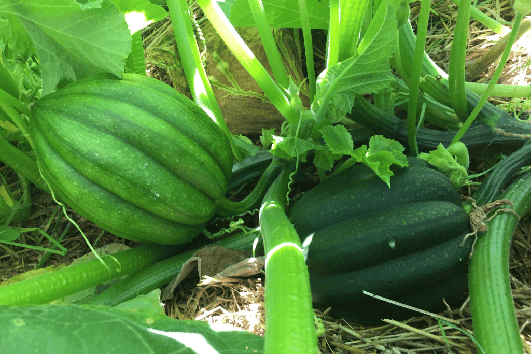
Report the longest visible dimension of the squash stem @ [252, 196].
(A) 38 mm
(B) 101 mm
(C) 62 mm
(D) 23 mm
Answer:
(C) 62 mm
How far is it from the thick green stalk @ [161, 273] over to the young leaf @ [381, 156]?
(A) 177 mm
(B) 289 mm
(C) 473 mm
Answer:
(A) 177 mm
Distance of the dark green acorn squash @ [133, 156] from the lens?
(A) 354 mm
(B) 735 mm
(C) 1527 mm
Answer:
(A) 354 mm
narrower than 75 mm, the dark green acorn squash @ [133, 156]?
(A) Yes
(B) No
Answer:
(B) No
